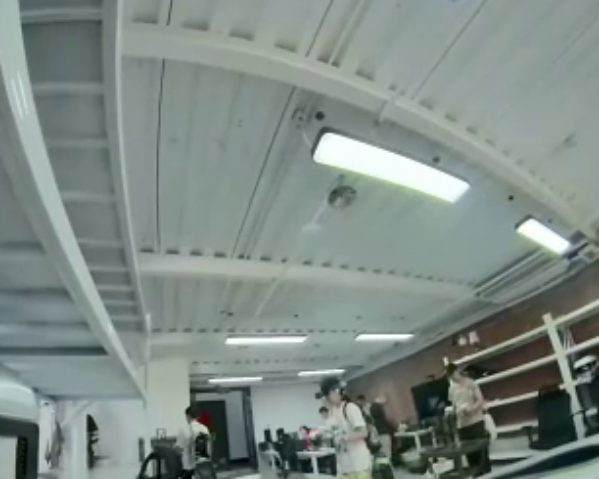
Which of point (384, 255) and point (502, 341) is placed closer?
point (384, 255)

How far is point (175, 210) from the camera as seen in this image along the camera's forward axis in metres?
2.33

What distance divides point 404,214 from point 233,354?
3.42 metres

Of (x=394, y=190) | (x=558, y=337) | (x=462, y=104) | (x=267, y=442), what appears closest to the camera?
(x=462, y=104)

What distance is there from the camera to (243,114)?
6.006 feet

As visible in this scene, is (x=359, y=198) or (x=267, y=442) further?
(x=267, y=442)

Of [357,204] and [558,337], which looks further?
[558,337]

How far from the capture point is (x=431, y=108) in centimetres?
194.8

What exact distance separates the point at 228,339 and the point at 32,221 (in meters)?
3.79

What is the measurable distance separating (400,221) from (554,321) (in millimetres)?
2742

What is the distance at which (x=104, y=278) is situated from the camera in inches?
44.62

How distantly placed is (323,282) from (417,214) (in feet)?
4.01

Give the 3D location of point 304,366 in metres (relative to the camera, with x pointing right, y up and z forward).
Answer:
(0.098, -2.155, 4.701)

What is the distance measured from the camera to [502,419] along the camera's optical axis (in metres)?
3.59

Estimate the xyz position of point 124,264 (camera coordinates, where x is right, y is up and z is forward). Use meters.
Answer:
(-0.703, -0.072, 1.089)

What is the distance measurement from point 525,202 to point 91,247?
3.68 metres

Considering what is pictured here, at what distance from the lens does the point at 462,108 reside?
1961 millimetres

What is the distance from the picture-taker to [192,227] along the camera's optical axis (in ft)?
8.29

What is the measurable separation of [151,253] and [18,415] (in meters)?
2.48

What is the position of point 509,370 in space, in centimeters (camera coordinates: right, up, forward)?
(335.0, -182.9, 375.7)

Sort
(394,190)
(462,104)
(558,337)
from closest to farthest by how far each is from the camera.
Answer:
(462,104) → (394,190) → (558,337)

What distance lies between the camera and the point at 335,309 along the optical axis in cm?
434.5

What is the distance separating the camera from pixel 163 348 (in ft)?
13.81
